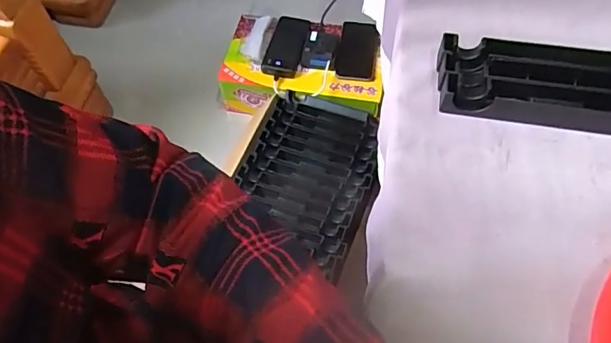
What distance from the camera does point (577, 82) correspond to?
43.3 centimetres

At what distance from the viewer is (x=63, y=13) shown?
1201mm

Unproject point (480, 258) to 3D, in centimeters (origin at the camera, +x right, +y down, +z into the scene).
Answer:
(13.6, 6.8, 37.7)

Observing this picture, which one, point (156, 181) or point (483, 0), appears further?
point (483, 0)

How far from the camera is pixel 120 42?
1.180 meters

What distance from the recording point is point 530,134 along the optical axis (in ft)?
1.420

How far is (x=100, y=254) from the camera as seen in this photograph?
0.275 m

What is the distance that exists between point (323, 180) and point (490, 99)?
15.07 inches

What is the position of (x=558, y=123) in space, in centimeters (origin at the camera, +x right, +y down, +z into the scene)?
(22.6, -4.3, 43.5)

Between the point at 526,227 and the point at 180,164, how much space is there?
0.905 feet

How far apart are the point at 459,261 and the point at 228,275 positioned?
7.75 inches

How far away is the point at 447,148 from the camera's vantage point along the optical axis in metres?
0.430

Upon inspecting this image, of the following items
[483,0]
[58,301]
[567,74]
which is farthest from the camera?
[483,0]

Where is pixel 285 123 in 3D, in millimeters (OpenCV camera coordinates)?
(-36, -86, 843)

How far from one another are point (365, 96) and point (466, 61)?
54.7 cm

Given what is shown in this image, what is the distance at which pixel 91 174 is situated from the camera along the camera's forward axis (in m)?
0.250

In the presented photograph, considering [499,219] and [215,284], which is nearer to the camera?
[215,284]

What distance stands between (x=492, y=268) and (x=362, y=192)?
1.306ft

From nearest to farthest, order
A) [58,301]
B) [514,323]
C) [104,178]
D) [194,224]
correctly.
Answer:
[58,301], [104,178], [194,224], [514,323]

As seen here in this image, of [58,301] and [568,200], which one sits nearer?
[58,301]

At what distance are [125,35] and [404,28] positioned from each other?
2.992ft

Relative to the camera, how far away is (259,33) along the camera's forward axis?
3.504 ft

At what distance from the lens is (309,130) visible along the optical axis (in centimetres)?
82.8
